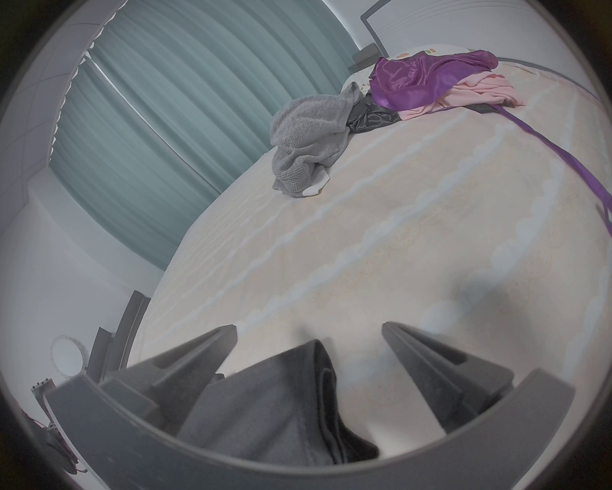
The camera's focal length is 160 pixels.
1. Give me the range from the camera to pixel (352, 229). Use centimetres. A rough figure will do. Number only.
15
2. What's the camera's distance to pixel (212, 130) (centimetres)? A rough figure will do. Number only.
106
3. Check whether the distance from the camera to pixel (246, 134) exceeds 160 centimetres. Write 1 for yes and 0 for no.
0
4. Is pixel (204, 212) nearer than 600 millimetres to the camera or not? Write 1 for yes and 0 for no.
0
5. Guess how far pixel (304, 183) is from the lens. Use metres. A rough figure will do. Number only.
0.23
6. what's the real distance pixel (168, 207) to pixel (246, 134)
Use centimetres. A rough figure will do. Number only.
111
